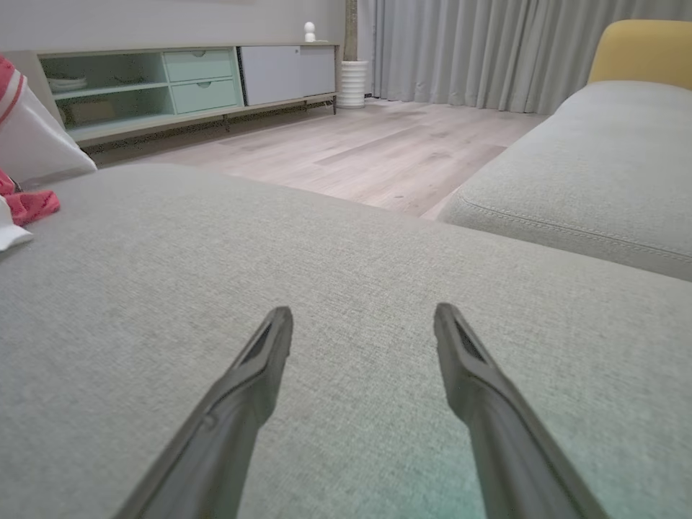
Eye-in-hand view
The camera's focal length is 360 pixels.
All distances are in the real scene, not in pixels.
Distance (the point at x=69, y=246, the point at x=234, y=125)	257 cm
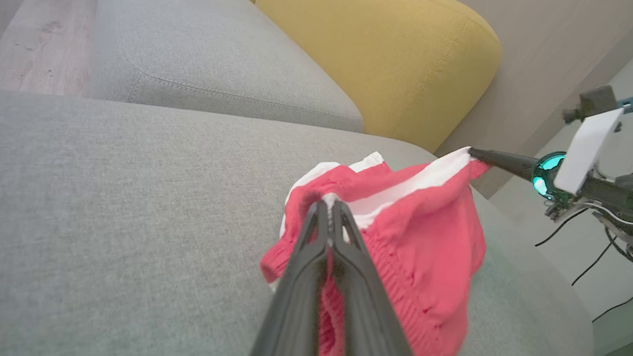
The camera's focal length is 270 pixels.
Distance (the point at x=330, y=63, the point at x=53, y=238)	88 cm
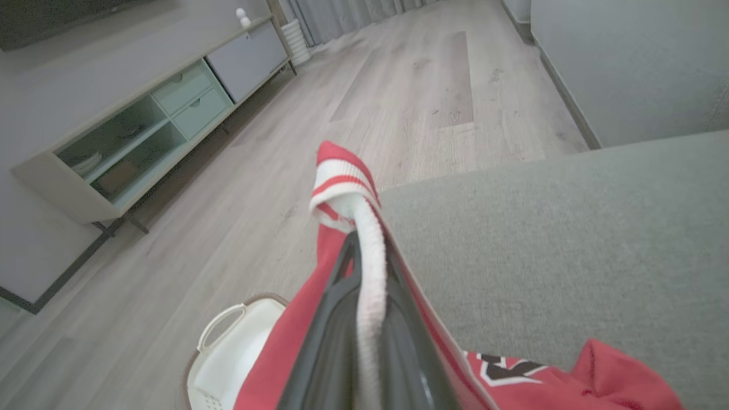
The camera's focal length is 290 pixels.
Distance (the point at x=471, y=284, the point at x=466, y=9)	267 cm
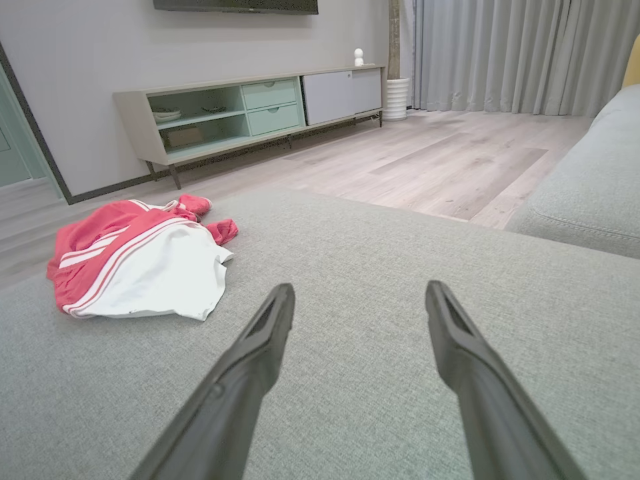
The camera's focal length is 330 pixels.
Distance (the point at x=427, y=115, the point at x=111, y=414)	362 cm
